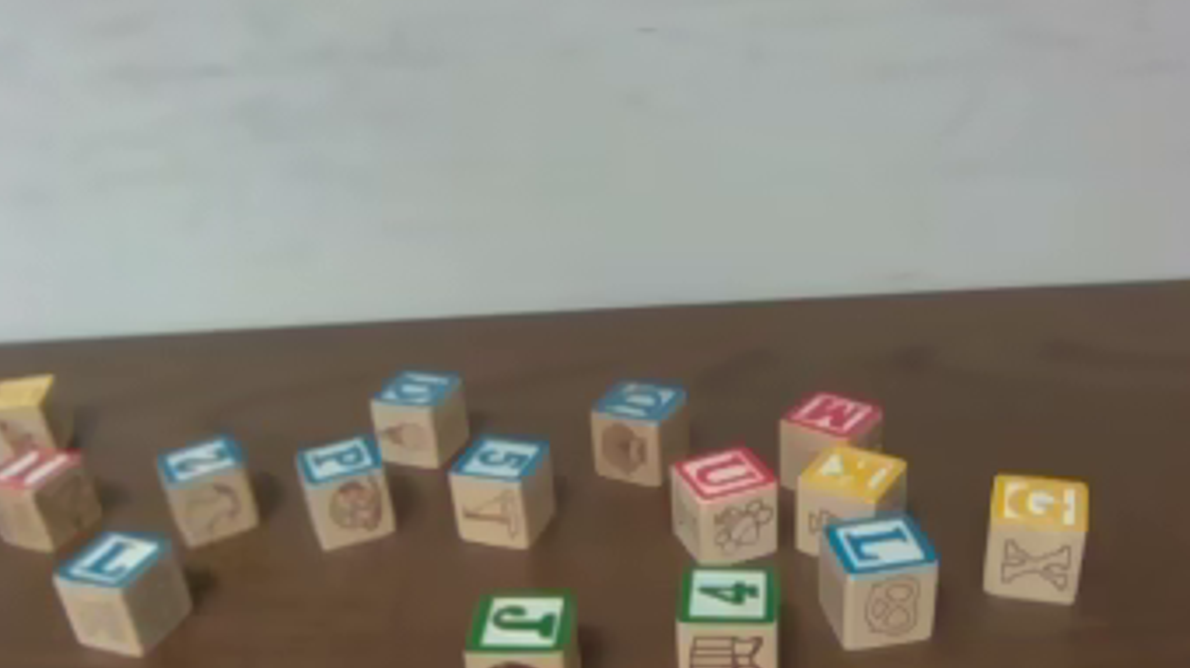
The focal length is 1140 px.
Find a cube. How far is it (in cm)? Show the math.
Location: (523, 652)
Opposite edges: (467, 661), (579, 661)
Apparent span = 579 - 467 = 112 px
Real span ≈ 3.3 cm
Distance = focal length × real span / apparent span = 1140 × 3.3 / 112 = 33.6 cm
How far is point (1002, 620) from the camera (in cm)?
37.6
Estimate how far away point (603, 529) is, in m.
0.440
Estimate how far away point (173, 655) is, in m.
0.395
